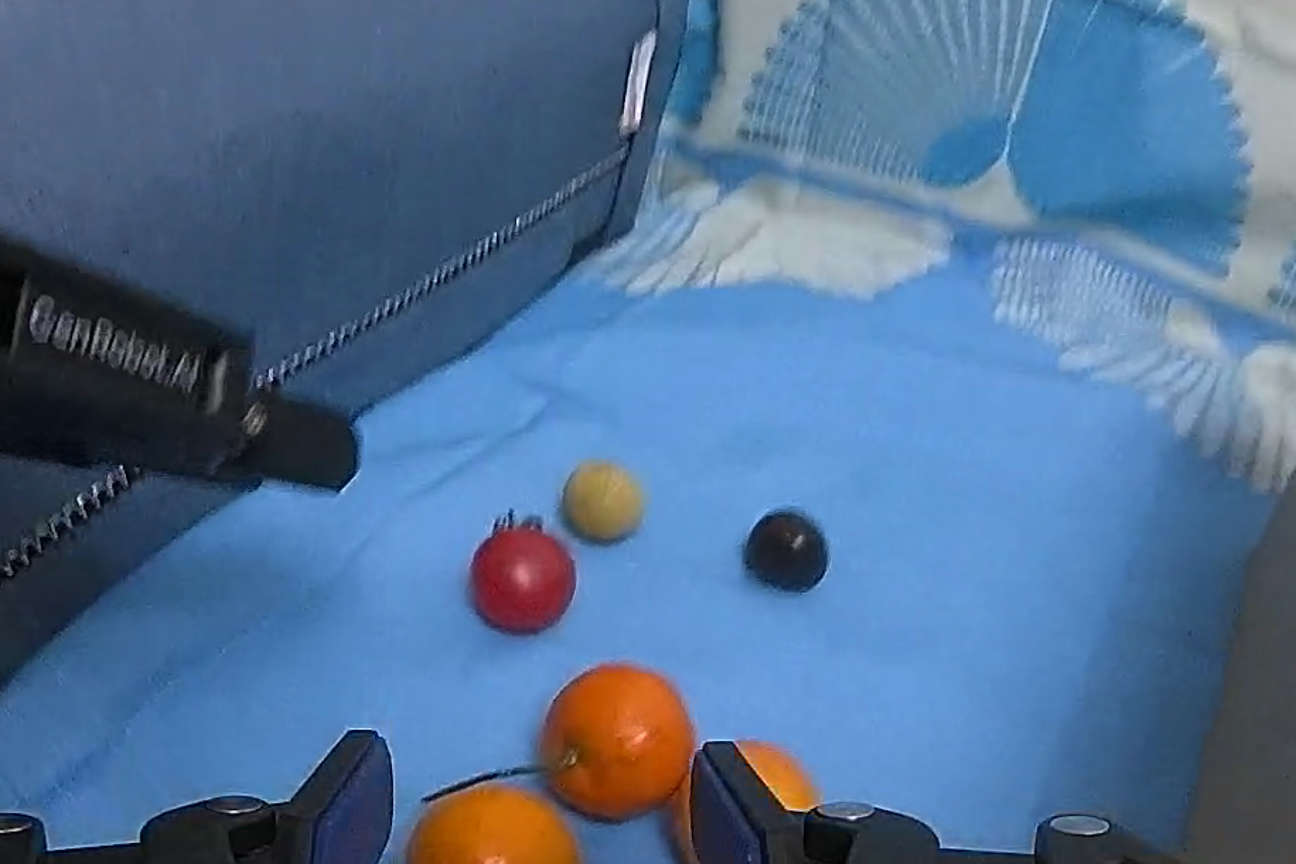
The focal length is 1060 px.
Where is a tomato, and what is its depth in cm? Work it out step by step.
Position in the image: (522, 577)
Endpoints: (496, 629), (547, 528)
Span in the image = √((547 - 496)² + (629 - 528)²) = 113 px
True span ≈ 3.4 cm
Distance from the camera = focal length · true span / span in the image = 1060 · 3.4 / 113 = 31.9 cm
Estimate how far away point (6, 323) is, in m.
0.119
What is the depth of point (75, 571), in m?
0.309
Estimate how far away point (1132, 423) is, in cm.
39.0
